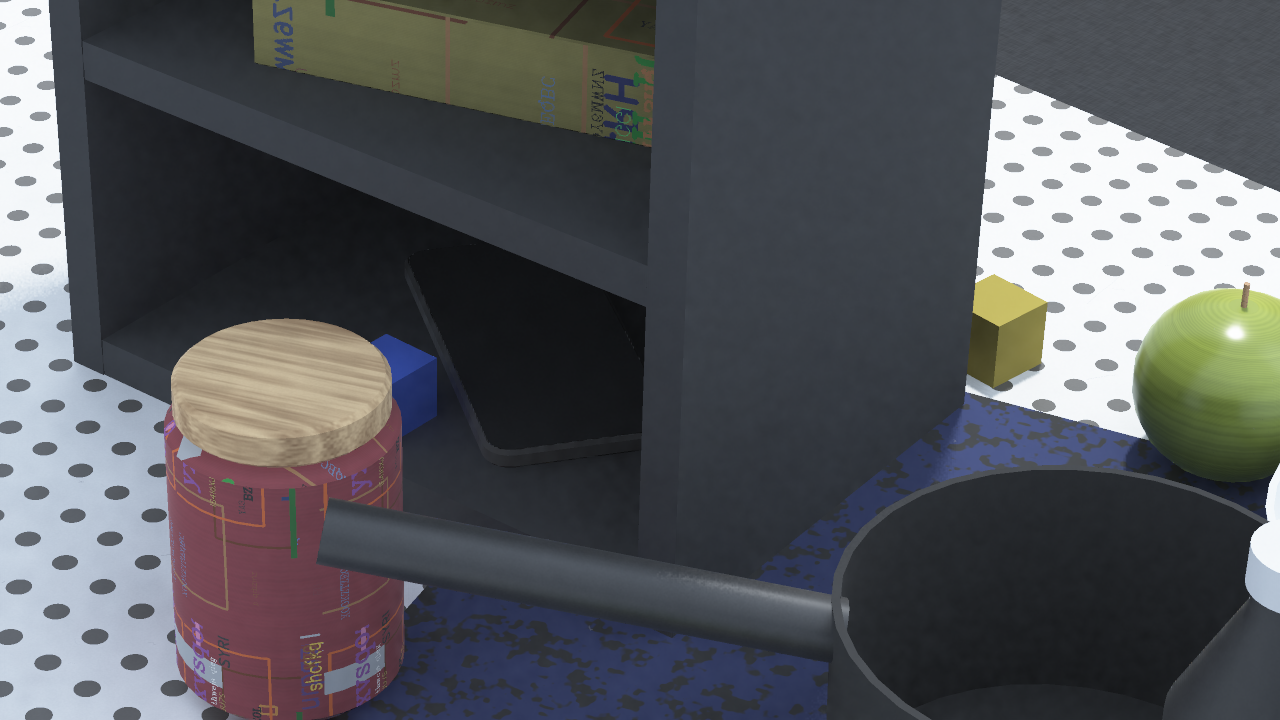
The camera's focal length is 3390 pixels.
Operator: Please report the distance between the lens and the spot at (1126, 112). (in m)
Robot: Its depth is about 3.37 m.
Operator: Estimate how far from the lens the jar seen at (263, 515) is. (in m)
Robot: It's about 1.14 m away.
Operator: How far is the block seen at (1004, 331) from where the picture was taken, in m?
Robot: 1.38 m or so.
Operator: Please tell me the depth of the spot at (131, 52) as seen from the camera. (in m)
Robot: About 1.29 m from the camera.
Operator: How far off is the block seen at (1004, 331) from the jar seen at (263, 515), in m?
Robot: 0.37 m
